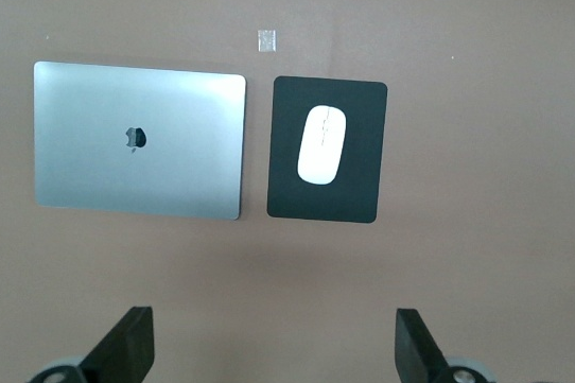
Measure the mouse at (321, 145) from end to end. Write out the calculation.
Physical size ≈ 11.5 cm
Endpoints: (314, 184), (329, 107)
Size in pixels = sqrt((329 - 314)^2 + (184 - 107)^2) = 78 px
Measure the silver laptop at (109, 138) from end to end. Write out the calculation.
Physical size ≈ 30.7 cm
Endpoints: (34, 133), (242, 147)
Size in pixels = sqrt((242 - 34)^2 + (147 - 133)^2) = 208 px
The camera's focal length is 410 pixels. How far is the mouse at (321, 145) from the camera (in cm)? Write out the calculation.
Depth = focal length * physical size / size in pixels = 410 * 11.5 / 78 = 60.4 cm
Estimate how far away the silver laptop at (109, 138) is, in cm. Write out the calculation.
Depth = focal length * physical size / size in pixels = 410 * 30.7 / 208 = 60.5 cm
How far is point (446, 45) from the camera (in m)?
0.58
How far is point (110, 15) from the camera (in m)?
0.58
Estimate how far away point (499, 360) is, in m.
0.65
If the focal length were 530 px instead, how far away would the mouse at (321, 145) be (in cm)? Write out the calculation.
Depth = focal length * physical size / size in pixels = 530 * 11.5 / 78 = 78.1 cm
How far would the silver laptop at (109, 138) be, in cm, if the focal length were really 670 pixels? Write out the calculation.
Depth = focal length * physical size / size in pixels = 670 * 30.7 / 208 = 98.9 cm
